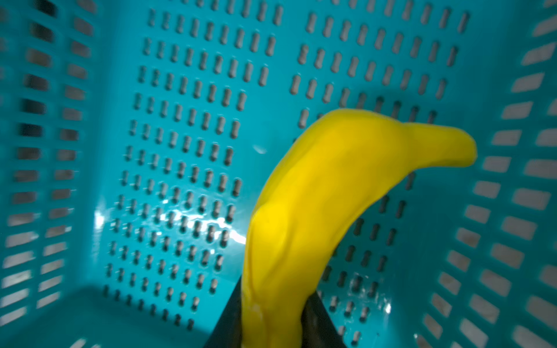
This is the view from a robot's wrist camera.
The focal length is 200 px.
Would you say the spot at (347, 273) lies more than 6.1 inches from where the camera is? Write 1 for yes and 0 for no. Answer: 0
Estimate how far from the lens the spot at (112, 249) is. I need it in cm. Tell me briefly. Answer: The depth of the spot at (112, 249) is 13.7 centimeters.
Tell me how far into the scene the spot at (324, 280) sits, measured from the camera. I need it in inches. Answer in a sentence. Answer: Measured from the camera, the spot at (324, 280) is 4.7 inches away.
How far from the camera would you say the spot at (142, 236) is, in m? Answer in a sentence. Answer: The spot at (142, 236) lies at roughly 0.134 meters from the camera.
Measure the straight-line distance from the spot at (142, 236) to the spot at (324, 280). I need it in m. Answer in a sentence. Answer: In the real scene, the spot at (142, 236) and the spot at (324, 280) are separated by 0.124 meters, point to point.
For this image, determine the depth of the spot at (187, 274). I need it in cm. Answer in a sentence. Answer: The spot at (187, 274) has a depth from the camera of 13.2 centimeters.
